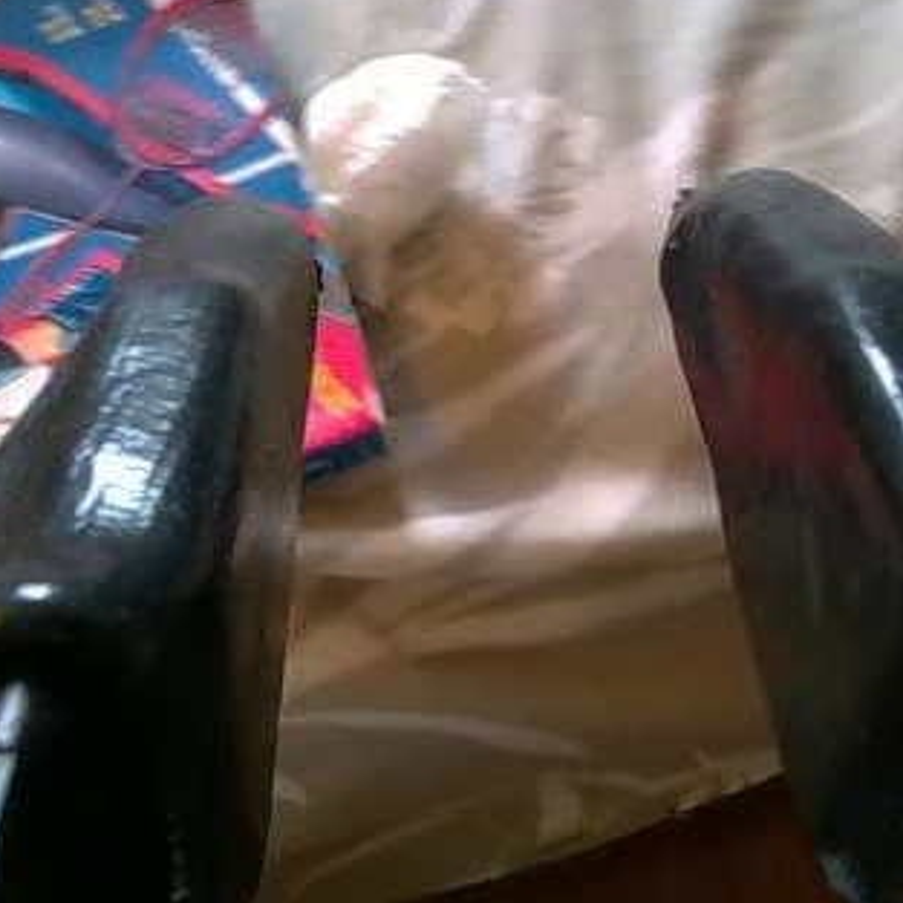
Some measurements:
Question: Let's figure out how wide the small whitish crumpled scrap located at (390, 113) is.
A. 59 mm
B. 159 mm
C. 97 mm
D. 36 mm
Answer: D.

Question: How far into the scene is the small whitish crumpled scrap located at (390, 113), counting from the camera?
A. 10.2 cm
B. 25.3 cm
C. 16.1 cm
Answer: B.

